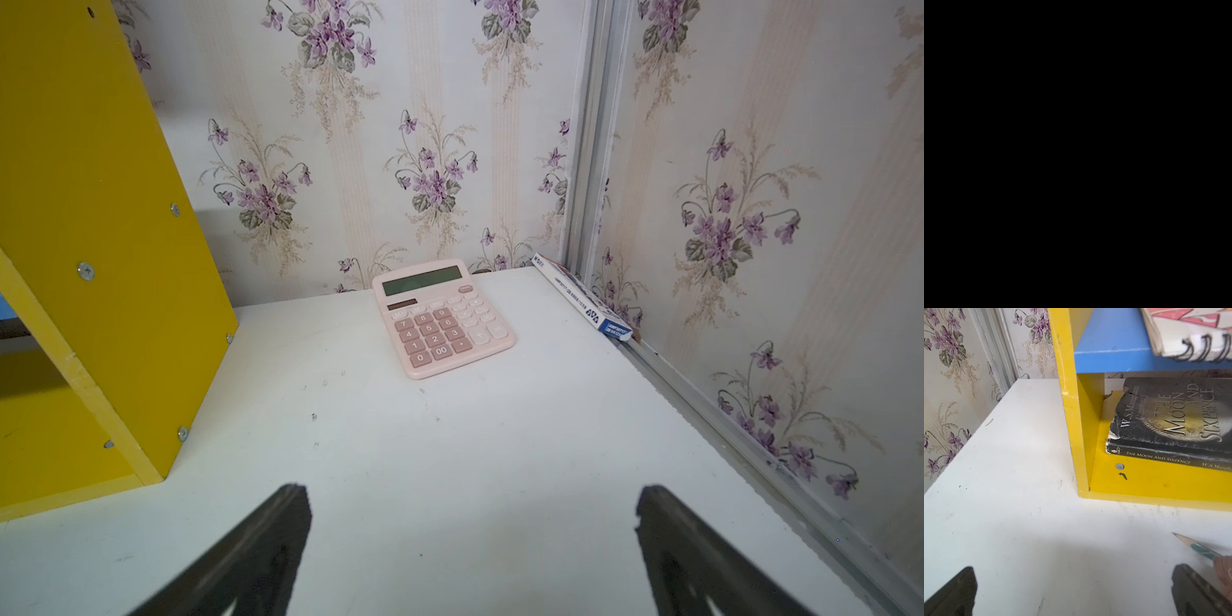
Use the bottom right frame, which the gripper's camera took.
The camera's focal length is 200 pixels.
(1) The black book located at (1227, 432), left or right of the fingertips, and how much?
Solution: 16.6 centimetres right, approximately.
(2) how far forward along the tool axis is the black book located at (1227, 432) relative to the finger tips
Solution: The black book located at (1227, 432) is 14.7 centimetres ahead.
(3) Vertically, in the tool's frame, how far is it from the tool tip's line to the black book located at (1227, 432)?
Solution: 1.4 centimetres up in the tool frame.
